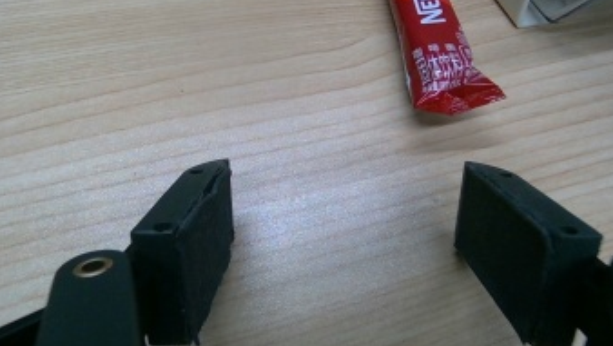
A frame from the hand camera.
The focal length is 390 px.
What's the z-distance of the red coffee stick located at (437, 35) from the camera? Approx. 12.9 cm.
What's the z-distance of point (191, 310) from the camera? Approx. 6.8 cm.
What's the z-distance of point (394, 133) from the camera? Approx. 12.6 cm.
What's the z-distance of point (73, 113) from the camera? Approx. 12.4 cm.
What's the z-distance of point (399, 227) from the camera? Approx. 11.0 cm.
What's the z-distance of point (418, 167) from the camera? Approx. 12.0 cm.
